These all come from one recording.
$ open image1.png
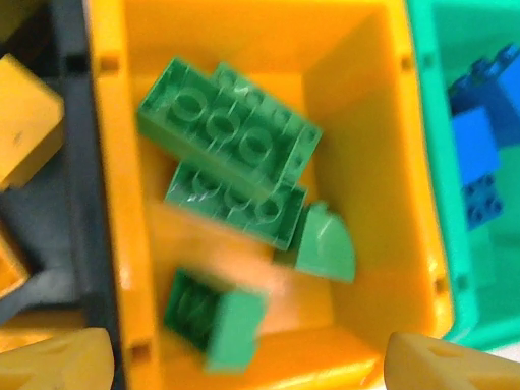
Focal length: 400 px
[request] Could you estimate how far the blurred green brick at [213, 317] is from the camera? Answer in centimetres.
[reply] approximately 16.0 cm
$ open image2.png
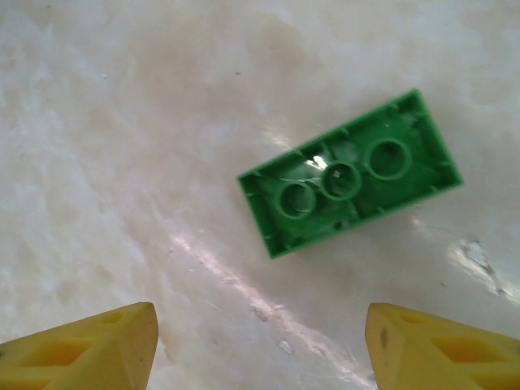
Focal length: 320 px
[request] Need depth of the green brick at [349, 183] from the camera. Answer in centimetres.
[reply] approximately 10.8 cm
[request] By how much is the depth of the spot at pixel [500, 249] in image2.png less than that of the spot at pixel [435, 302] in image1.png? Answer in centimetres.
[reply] 4.6 cm
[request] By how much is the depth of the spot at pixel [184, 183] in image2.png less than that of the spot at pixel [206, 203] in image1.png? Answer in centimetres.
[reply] 4.0 cm
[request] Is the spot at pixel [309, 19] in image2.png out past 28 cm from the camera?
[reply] no
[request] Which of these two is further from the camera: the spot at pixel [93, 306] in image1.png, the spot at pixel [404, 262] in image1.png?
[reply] the spot at pixel [404, 262] in image1.png
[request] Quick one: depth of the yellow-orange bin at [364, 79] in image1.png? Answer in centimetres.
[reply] approximately 17.7 cm
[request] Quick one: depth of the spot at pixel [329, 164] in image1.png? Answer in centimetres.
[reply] approximately 21.2 cm
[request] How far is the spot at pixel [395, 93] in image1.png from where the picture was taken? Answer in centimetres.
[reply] approximately 16.1 cm
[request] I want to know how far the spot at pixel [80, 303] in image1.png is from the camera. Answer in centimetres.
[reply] approximately 11.5 cm
